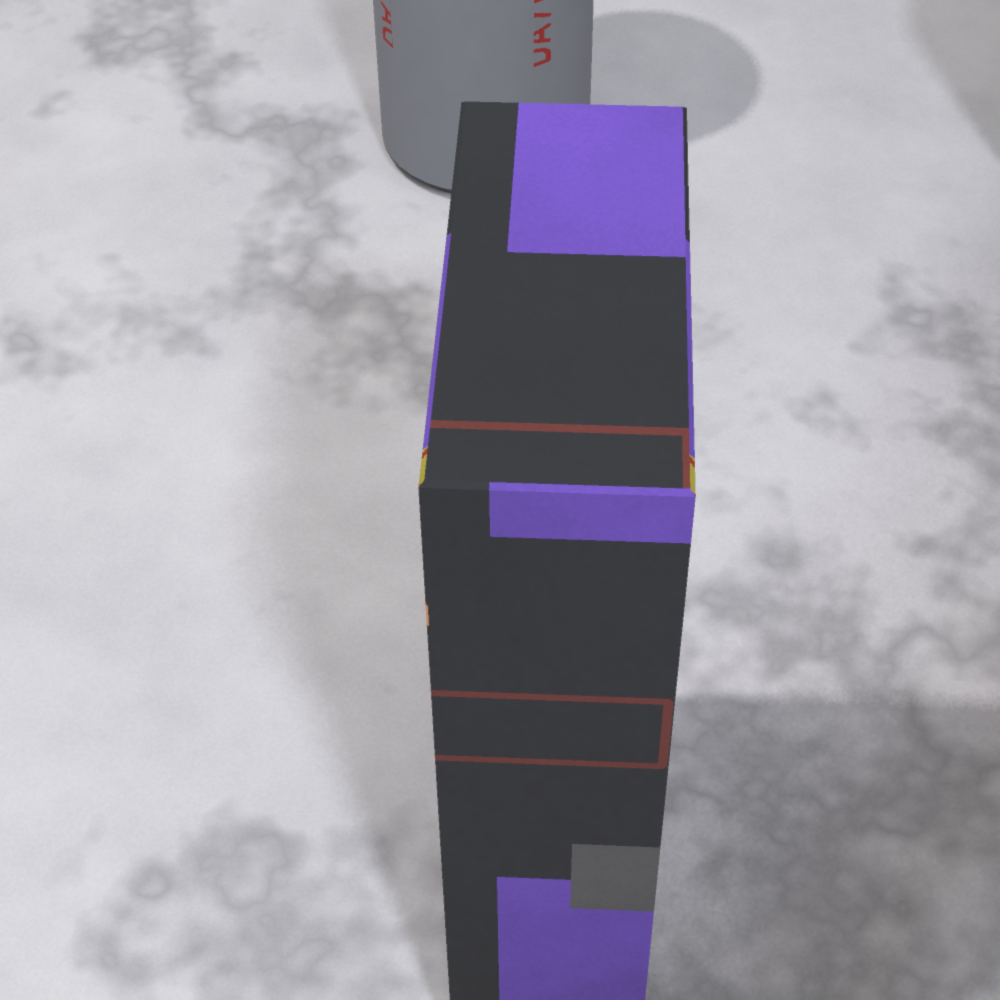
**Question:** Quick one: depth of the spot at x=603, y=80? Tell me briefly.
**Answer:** Around 624mm.

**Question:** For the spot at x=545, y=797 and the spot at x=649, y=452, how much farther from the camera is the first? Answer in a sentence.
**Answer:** Depth difference is 53mm.

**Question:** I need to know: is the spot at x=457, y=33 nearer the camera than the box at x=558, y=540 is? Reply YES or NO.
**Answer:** NO.

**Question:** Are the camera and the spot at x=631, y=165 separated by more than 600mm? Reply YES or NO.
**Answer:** NO.

